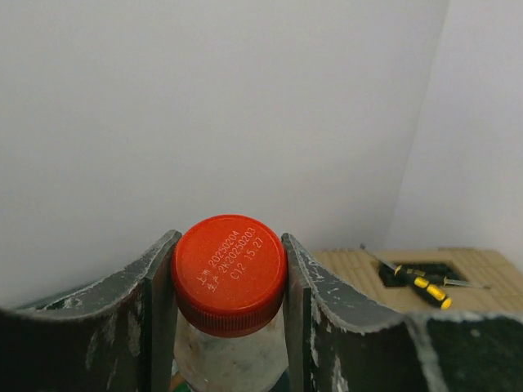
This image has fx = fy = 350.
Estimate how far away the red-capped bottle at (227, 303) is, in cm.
10.6
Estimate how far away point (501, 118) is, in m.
0.672
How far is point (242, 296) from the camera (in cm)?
10.5
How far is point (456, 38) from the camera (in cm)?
69.4
